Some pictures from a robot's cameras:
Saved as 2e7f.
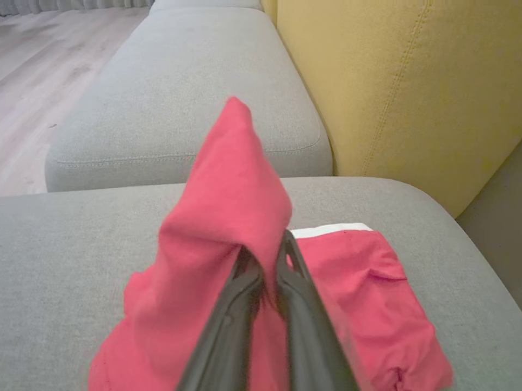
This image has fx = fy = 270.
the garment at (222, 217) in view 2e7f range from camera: 3.4 in
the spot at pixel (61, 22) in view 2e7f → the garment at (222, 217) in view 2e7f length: 135.2 in
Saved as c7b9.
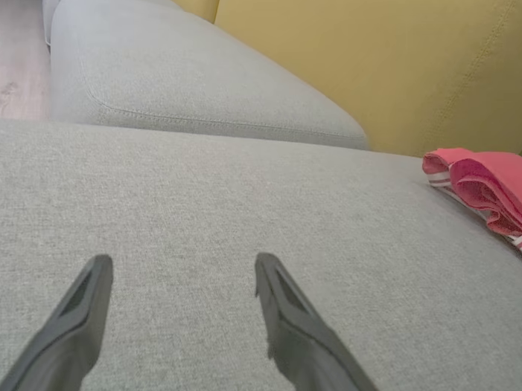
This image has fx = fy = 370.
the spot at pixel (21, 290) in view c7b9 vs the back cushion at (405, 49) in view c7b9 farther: the back cushion at (405, 49) in view c7b9
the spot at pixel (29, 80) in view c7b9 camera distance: 52.0 in
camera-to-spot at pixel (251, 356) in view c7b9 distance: 6.4 in
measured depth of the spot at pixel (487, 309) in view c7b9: 10.4 in
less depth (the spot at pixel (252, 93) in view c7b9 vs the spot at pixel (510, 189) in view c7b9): the spot at pixel (510, 189) in view c7b9
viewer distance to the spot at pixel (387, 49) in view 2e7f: 15.0 in
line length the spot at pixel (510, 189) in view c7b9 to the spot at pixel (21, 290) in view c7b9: 15.4 in
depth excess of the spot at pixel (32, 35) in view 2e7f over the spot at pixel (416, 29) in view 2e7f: 74.0 in
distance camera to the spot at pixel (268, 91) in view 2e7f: 23.9 in
